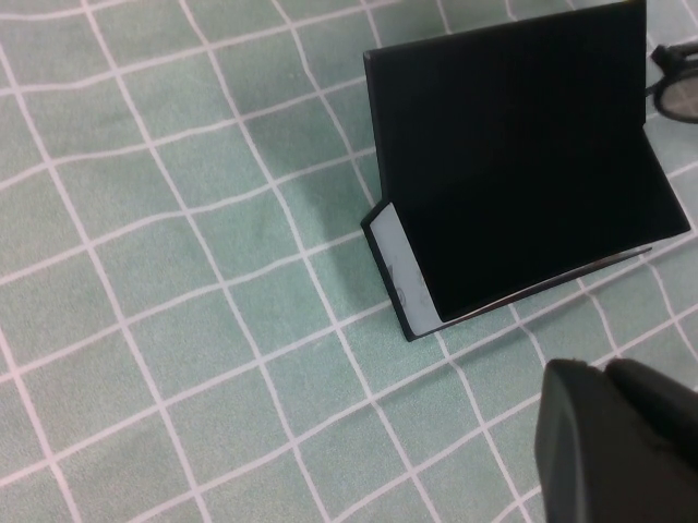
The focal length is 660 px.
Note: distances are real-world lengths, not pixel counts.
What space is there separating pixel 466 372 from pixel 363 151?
5.02 inches

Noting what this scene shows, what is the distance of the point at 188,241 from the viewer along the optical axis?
315mm

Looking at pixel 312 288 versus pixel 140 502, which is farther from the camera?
pixel 312 288

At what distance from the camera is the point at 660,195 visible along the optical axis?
0.34m

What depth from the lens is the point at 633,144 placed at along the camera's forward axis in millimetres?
348

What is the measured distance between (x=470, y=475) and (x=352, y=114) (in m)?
0.20

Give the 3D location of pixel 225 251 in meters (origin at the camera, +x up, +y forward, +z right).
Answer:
(0.009, 0.318, -0.058)

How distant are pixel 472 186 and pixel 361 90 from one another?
0.312ft

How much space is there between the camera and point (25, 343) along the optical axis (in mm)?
286

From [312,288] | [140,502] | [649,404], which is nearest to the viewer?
[649,404]

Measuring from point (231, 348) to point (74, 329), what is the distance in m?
0.07

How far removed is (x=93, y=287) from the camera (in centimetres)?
29.8

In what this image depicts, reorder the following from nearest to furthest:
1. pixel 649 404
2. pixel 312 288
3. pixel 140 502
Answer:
pixel 649 404 → pixel 140 502 → pixel 312 288

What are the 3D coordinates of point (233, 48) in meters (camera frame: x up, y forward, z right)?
(0.118, 0.350, -0.058)

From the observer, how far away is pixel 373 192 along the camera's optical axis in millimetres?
348

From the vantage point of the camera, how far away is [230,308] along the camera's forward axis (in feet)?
1.02

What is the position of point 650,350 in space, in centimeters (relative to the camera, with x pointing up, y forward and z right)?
(-4.4, 36.6, 16.8)

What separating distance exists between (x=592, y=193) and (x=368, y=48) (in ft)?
0.48

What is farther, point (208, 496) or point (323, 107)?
point (323, 107)

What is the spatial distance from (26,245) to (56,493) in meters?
0.11

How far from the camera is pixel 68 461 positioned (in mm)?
278

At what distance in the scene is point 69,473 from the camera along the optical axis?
10.90 inches
